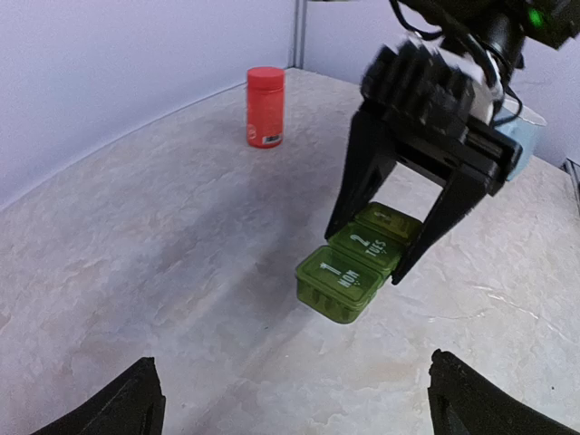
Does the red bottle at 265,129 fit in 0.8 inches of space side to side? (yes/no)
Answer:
no
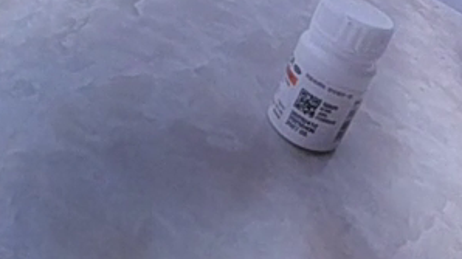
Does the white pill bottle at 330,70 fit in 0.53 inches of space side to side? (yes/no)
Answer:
no
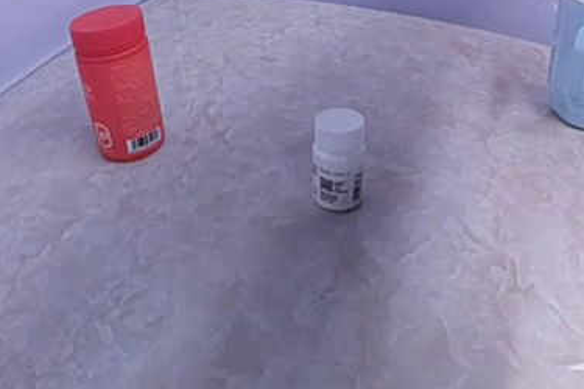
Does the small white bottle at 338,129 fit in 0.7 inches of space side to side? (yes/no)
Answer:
no
